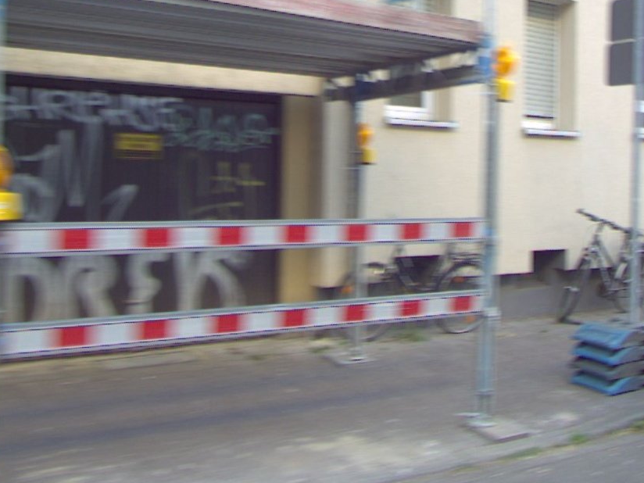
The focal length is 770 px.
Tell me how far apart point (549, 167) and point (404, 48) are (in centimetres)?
361

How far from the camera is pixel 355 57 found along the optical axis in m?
5.99

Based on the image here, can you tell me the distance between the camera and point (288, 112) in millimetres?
6757

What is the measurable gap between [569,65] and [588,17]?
1.86ft

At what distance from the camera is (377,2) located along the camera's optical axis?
7.00 m

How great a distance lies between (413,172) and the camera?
7352 millimetres

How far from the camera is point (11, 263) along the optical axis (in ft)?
18.5

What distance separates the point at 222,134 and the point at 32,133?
1.58 m

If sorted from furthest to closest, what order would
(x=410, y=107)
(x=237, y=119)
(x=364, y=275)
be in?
(x=410, y=107), (x=364, y=275), (x=237, y=119)

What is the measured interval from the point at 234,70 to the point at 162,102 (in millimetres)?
669

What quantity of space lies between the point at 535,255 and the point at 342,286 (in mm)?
2992

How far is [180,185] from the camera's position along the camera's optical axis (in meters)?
6.29

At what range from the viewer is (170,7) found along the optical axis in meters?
4.05

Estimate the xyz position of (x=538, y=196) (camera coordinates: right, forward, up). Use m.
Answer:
(2.31, 8.36, 0.47)

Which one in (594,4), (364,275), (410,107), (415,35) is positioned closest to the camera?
(415,35)

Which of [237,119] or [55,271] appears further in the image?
[237,119]

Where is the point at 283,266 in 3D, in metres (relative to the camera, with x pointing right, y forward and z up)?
(-0.35, 6.90, -0.21)

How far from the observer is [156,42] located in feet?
18.6

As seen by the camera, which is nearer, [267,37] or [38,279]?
[267,37]

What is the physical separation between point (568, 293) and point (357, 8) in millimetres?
3612

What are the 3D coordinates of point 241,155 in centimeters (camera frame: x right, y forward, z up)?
(-70, 660, 72)

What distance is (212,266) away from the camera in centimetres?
652

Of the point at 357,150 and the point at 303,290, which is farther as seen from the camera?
the point at 303,290
